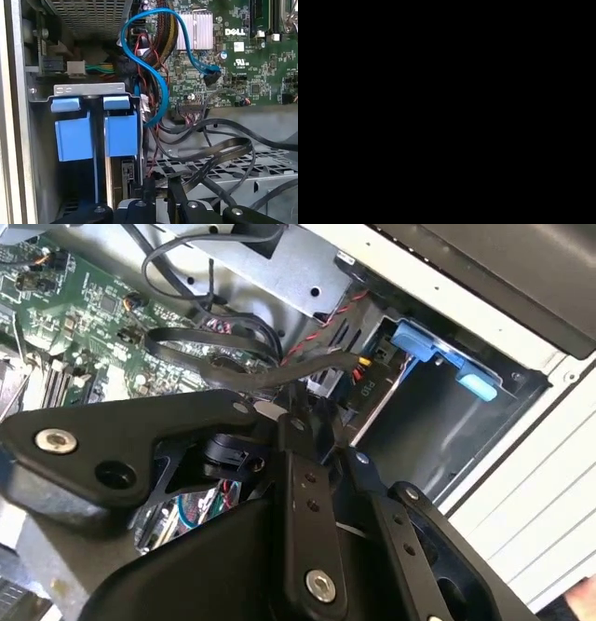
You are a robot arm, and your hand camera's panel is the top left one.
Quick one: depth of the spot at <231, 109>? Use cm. 33.3 centimeters
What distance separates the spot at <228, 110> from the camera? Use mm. 333 millimeters
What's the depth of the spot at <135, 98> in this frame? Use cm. 16.4 centimeters
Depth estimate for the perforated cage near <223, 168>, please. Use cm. 27.3 centimeters
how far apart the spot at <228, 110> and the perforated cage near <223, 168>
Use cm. 8.9 centimeters
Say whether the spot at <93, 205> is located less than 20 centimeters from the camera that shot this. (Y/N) Y
